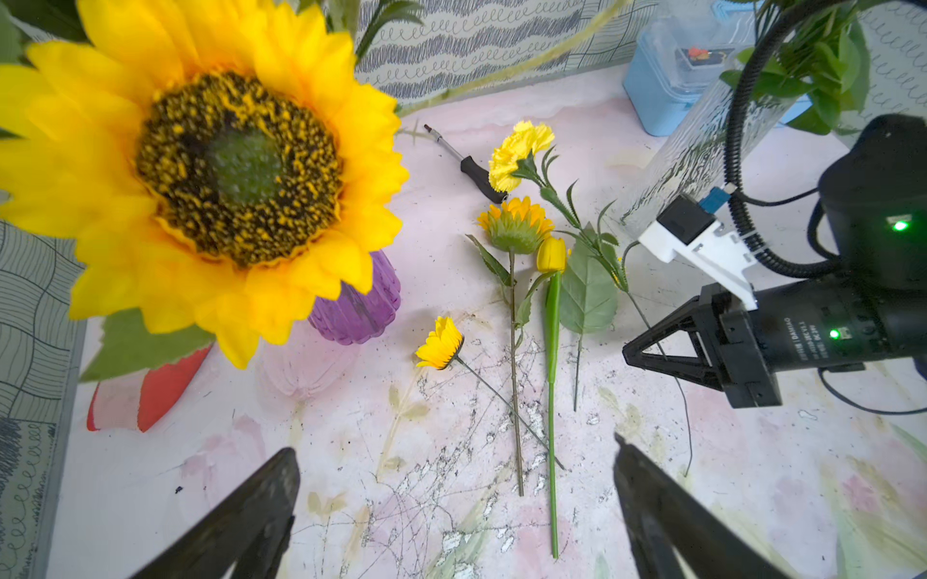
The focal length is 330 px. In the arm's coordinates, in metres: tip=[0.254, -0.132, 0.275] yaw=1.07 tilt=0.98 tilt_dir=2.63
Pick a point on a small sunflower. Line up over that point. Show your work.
Small sunflower: pixel (439, 351)
Going straight down, the gripper lands at: (454, 474)
Error right in the image ~ -0.015 m
Error up in the image ~ 0.100 m
Image right, in the arm's axes = (cos(yaw), sin(yaw)) = (cos(1.07), sin(1.07)) = (0.480, 0.877)
Image up, in the arm's axes = (-sin(yaw), cos(yaw)) = (-0.877, 0.480)
Move = error right * image right + error up * image up = -0.015 * (0.480, 0.877) + 0.100 * (-0.877, 0.480) = (-0.095, 0.035) m
Goal = tip + move = (0.254, -0.132) + (-0.095, 0.035) = (0.159, -0.097) m
Length of the move = sqrt((-0.095)**2 + 0.035**2) = 0.101 m
Lined up before moving (within 0.02 m)? 0.101 >= 0.02, so no
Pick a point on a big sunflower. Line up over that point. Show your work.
Big sunflower: pixel (204, 153)
Going straight down, the gripper lands at: (454, 474)
Error right in the image ~ -0.069 m
Error up in the image ~ 0.069 m
Image right, in the arm's axes = (cos(yaw), sin(yaw)) = (cos(1.07), sin(1.07)) = (0.480, 0.877)
Image up, in the arm's axes = (-sin(yaw), cos(yaw)) = (-0.877, 0.480)
Move = error right * image right + error up * image up = -0.069 * (0.480, 0.877) + 0.069 * (-0.877, 0.480) = (-0.094, -0.027) m
Goal = tip + move = (0.254, -0.132) + (-0.094, -0.027) = (0.160, -0.159) m
Length of the move = sqrt((-0.094)**2 + (-0.027)**2) = 0.098 m
Lined up before moving (within 0.02 m)? 0.098 >= 0.02, so no
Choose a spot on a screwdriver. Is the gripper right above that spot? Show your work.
Screwdriver: pixel (471, 170)
Going straight down, the gripper lands at: (454, 474)
Error right in the image ~ 0.025 m
Error up in the image ~ 0.358 m
Image right, in the arm's axes = (cos(yaw), sin(yaw)) = (cos(1.07), sin(1.07)) = (0.480, 0.877)
Image up, in the arm's axes = (-sin(yaw), cos(yaw)) = (-0.877, 0.480)
Move = error right * image right + error up * image up = 0.025 * (0.480, 0.877) + 0.358 * (-0.877, 0.480) = (-0.302, 0.194) m
Goal = tip + move = (0.254, -0.132) + (-0.302, 0.194) = (-0.048, 0.062) m
Length of the move = sqrt((-0.302)**2 + 0.194**2) = 0.359 m
Lined up (within 0.02 m)? 0.359 >= 0.02, so no
